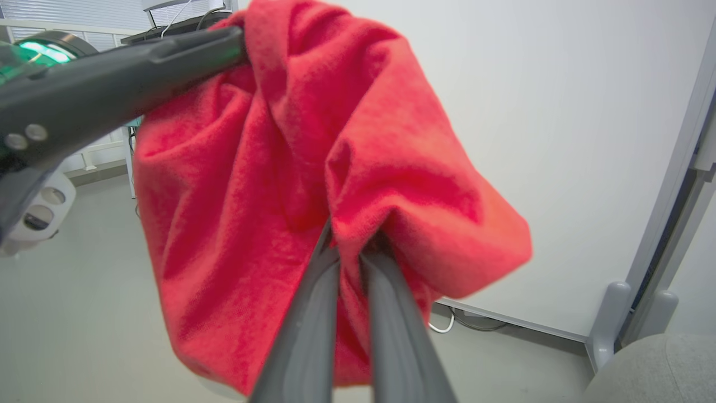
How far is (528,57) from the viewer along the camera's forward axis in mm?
484

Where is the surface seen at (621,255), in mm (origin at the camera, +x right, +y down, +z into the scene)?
(531, 110, 523)

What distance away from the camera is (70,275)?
1.01 metres

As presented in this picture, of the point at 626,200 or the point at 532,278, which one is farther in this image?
the point at 532,278

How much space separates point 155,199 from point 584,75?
631 millimetres

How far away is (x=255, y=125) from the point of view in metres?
0.09

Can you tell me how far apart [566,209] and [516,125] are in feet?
0.65

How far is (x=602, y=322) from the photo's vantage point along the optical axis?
0.58 meters

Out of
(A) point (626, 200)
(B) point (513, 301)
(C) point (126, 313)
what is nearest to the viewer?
(A) point (626, 200)

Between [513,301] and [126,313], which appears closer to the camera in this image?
[513,301]

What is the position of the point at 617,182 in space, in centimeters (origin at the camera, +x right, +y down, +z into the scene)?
(48.5, -3.4, 48.7)

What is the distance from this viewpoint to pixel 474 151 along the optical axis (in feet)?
1.91

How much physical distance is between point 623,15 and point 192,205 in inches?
25.63

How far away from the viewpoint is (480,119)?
1.822ft

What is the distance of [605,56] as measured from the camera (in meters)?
0.43

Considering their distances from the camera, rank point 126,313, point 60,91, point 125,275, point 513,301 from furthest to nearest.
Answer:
point 125,275 → point 126,313 → point 513,301 → point 60,91

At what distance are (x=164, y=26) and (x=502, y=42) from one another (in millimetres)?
1342

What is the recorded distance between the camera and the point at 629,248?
1.681ft

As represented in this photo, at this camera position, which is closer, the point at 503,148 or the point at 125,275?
the point at 503,148

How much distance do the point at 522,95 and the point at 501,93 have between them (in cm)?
3.7

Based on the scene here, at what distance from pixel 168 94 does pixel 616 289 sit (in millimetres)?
785

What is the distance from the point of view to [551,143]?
0.51 metres

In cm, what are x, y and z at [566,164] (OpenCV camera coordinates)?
(40.7, -7.0, 51.4)
